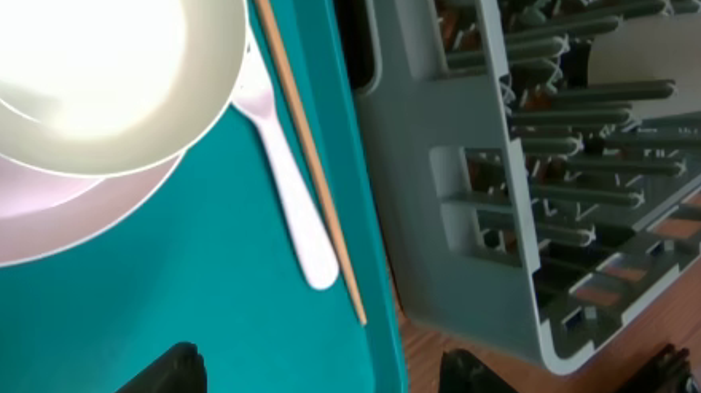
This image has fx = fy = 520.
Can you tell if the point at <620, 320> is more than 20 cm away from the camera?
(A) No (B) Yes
B
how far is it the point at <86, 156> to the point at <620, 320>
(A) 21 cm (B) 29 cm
B
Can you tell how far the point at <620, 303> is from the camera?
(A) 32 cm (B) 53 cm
A
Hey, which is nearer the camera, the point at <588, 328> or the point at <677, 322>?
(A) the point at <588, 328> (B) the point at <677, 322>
A
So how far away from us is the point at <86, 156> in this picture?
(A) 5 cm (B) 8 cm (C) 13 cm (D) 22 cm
D
